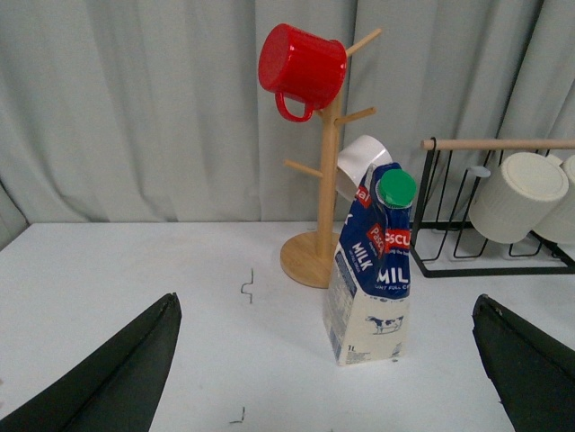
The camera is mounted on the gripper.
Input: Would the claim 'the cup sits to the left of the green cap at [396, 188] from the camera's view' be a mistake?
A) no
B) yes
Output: A)
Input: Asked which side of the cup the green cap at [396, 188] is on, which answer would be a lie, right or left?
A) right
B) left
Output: B)
